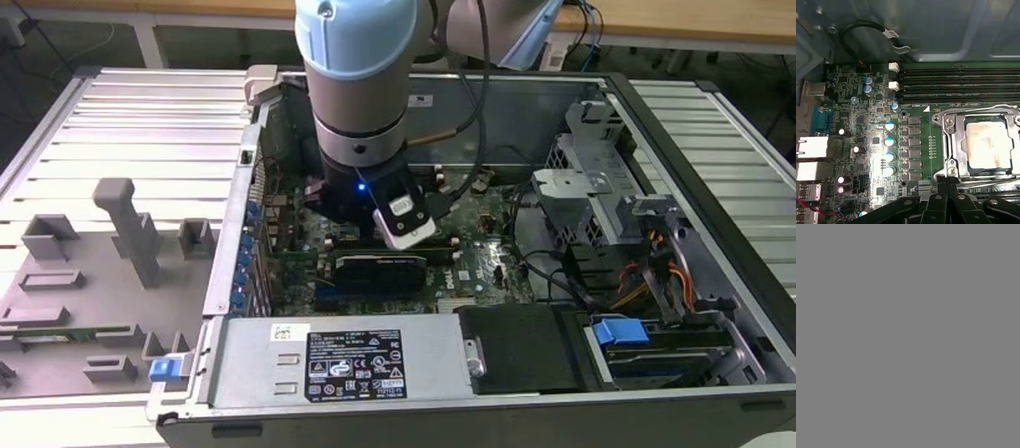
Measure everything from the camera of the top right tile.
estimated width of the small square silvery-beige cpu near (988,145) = 4.6 centimeters
